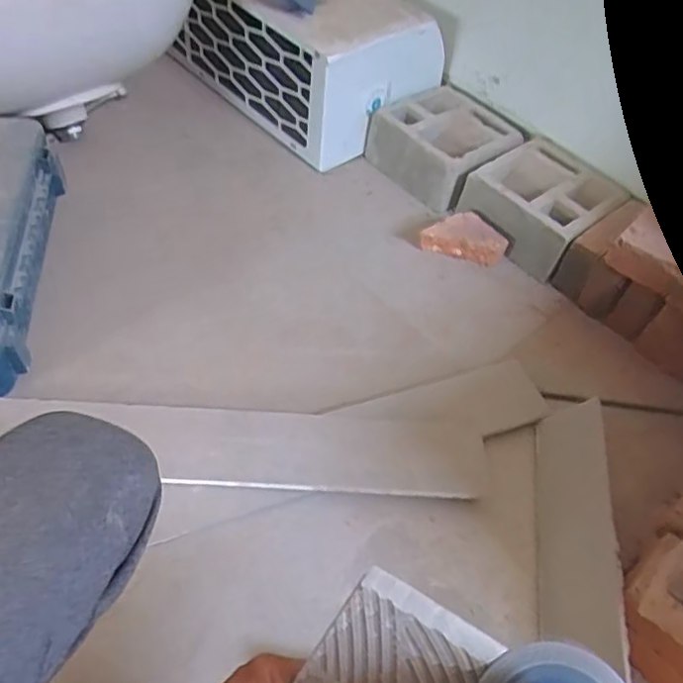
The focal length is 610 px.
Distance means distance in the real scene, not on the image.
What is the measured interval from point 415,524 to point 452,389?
0.622 feet

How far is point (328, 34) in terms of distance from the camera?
1004 millimetres

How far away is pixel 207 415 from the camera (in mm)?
732

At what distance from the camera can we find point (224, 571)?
2.114ft

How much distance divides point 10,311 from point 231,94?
71.8 cm

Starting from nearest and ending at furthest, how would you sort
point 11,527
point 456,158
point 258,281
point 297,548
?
point 11,527 → point 297,548 → point 258,281 → point 456,158

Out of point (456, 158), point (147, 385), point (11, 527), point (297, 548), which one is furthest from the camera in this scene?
point (456, 158)

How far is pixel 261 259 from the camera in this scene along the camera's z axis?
996mm

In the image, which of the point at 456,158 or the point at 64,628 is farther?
the point at 456,158

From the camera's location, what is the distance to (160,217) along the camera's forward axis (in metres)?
1.042

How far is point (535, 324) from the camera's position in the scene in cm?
91.9

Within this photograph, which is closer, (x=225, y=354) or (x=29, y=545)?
(x=29, y=545)

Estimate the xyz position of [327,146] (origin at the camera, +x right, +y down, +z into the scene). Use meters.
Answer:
(-0.026, -0.351, 1.095)

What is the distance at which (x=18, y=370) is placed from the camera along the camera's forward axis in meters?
0.734

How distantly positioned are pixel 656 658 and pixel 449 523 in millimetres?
236

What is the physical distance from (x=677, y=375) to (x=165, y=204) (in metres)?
0.861

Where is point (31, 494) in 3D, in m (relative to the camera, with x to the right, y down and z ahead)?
(-0.186, 0.092, 0.363)

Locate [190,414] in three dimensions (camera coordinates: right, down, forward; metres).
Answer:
(-0.182, 0.088, 0.729)

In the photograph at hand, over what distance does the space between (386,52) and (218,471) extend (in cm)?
75.8

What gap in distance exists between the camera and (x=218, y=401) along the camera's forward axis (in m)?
0.771

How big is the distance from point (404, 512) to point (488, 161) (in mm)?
631

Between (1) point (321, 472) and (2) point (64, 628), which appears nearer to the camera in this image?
(2) point (64, 628)

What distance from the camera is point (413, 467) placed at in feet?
2.368
